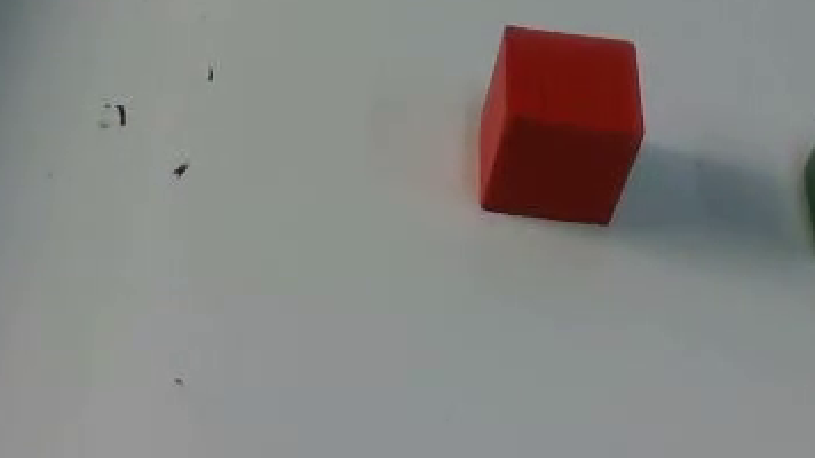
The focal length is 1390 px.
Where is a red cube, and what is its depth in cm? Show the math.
Location: (564, 106)
Endpoints: (551, 219), (572, 35)
Span in the image = √((572 − 551)² + (219 − 35)²) = 185 px
Physical span ≈ 6.8 cm
Distance from the camera = focal length × physical span / span in the image = 1390 × 6.8 / 185 = 51.1 cm
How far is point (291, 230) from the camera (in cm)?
50.8
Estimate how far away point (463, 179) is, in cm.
53.2
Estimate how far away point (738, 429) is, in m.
0.467
